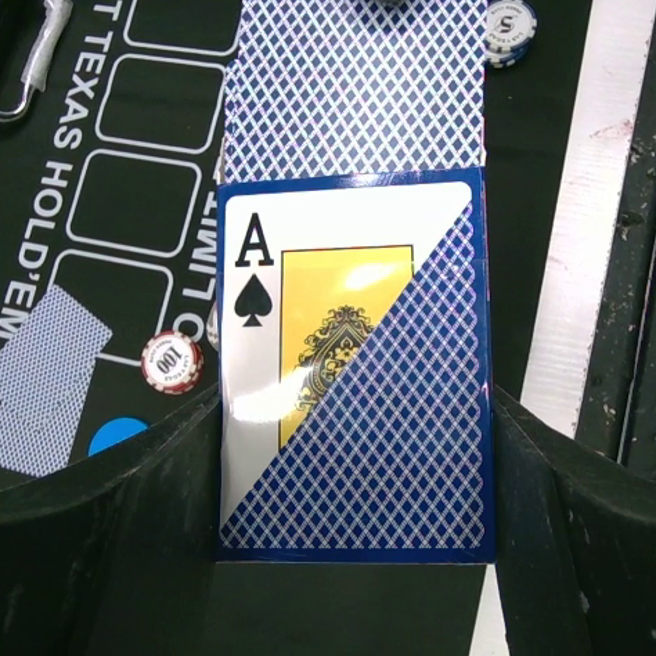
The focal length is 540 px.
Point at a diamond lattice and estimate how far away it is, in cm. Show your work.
Location: (352, 75)
Endpoints: (226, 87), (482, 87)
Span in the image = 482 - 226 = 256 px
Real span ≈ 6.6 cm
Depth = focal length · real span / span in the image = 540 · 6.6 / 256 = 13.9 cm
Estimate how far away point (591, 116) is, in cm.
36.0
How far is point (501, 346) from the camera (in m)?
0.35
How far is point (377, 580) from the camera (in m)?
0.33
